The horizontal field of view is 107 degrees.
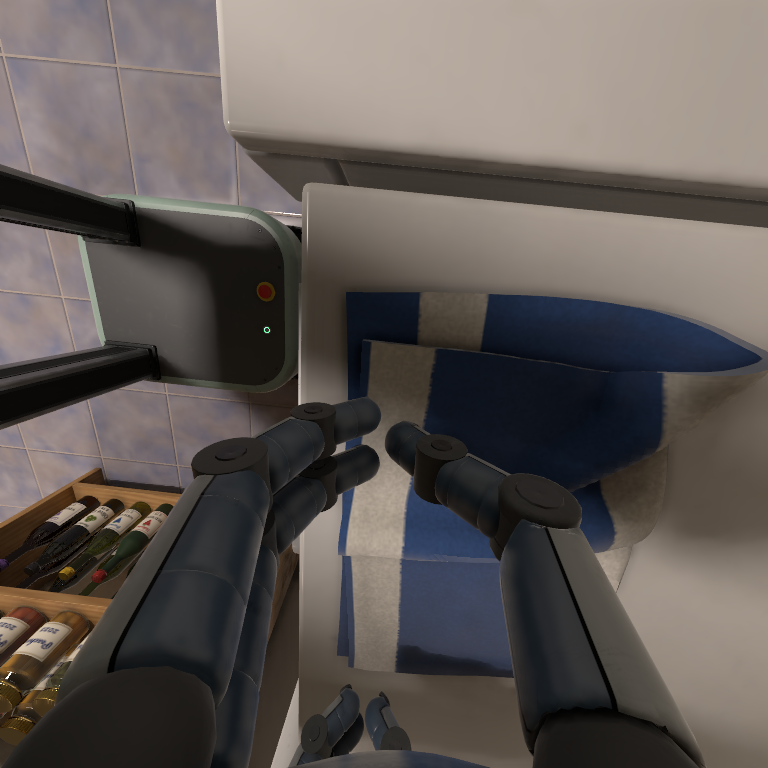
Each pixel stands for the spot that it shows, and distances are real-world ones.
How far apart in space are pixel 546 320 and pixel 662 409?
0.213 feet

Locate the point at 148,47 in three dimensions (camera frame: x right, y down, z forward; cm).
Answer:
(-65.8, -94.0, 79.1)

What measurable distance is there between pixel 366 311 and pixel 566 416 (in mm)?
128

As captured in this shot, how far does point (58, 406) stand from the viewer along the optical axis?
0.57 m

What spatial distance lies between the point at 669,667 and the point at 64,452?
190.2 centimetres

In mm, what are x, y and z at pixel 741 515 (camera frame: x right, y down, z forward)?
(238, 88, 188)

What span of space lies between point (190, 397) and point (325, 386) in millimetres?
1194

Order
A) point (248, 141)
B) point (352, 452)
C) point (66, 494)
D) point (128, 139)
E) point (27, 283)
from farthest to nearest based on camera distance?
1. point (66, 494)
2. point (27, 283)
3. point (128, 139)
4. point (248, 141)
5. point (352, 452)

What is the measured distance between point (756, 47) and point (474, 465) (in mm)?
211

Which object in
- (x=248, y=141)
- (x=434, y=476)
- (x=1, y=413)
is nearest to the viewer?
(x=434, y=476)

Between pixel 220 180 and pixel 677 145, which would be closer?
pixel 677 145

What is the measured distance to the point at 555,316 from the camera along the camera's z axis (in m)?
0.15

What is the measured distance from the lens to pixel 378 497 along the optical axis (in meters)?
0.18

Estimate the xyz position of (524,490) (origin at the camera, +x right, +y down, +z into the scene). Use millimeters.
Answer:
(39, 29, 78)

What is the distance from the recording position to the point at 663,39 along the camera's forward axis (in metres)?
0.12

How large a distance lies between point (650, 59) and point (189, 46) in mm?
1228

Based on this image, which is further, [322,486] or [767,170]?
[767,170]

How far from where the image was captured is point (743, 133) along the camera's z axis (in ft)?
0.42

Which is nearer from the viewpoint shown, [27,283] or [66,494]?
[27,283]

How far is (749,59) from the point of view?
0.392 feet

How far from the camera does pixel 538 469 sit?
0.17m

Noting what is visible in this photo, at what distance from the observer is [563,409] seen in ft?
0.53

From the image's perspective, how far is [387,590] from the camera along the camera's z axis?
0.21 meters
